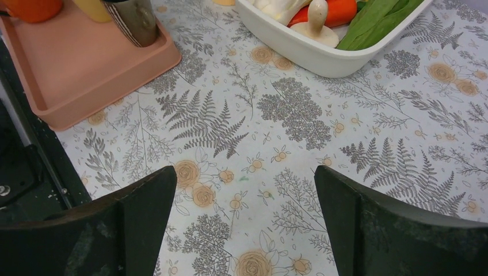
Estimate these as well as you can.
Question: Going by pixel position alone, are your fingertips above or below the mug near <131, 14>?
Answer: Below.

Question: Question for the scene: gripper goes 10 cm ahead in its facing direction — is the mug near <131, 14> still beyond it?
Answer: Yep.

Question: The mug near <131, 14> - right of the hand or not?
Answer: Nope.

